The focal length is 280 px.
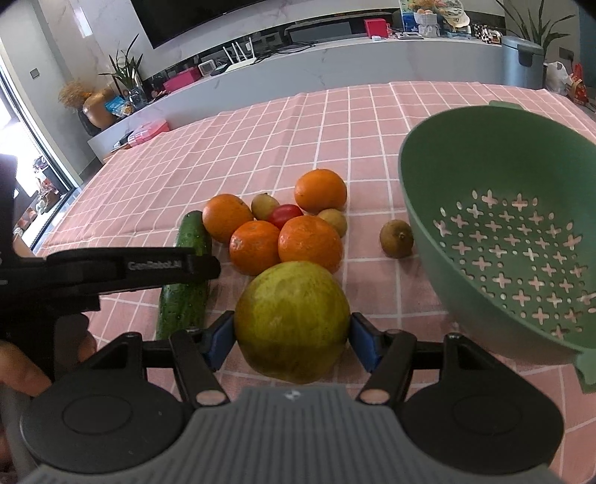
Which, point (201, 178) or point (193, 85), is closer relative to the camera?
point (201, 178)

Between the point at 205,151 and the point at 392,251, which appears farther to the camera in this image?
the point at 205,151

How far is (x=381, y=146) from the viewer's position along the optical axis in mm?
290

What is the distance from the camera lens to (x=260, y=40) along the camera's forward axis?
1.39 meters

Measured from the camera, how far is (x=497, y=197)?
190 mm

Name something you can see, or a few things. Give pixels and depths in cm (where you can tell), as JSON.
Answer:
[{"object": "green colander", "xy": [514, 238], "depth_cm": 16.9}, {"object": "red tomato", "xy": [285, 215]}, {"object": "large yellow-green fruit", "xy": [292, 320], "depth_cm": 10.5}]

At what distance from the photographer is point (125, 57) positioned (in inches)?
57.17

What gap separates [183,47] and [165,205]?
1.89 m

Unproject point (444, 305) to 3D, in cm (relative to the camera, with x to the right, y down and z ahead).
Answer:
(7.8, 2.8, 12.9)

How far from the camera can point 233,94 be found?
152.0 cm

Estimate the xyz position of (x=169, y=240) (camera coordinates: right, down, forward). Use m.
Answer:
(-0.139, -0.012, 0.286)

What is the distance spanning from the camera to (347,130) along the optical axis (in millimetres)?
332

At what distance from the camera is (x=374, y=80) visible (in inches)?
52.12

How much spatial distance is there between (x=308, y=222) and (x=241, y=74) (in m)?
1.64

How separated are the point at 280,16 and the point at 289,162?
1659 millimetres

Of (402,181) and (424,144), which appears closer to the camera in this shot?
(402,181)

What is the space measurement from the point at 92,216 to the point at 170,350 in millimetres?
489

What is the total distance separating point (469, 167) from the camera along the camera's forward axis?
185mm
